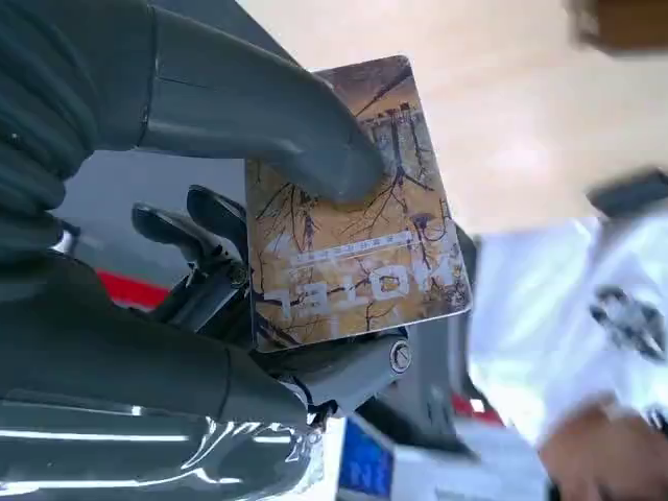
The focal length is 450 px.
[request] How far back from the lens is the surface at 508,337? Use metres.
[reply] 0.602 metres, roughly.
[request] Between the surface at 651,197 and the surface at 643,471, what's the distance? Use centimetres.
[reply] Around 37.0 centimetres, point to point.
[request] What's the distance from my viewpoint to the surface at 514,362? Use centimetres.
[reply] Around 60.0 centimetres.
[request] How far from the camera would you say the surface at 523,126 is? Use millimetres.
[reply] Roughly 383 millimetres.
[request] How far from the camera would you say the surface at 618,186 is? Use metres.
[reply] About 0.421 metres from the camera.
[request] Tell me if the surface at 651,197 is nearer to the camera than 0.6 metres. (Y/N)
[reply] Y.
